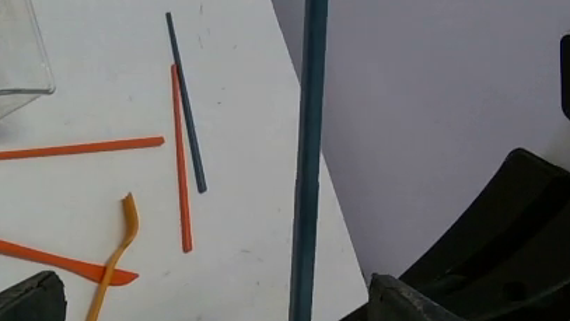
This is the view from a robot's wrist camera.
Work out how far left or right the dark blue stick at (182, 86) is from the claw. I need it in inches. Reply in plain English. From here, 1.9 inches left.
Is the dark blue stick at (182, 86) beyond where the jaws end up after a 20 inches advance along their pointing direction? no
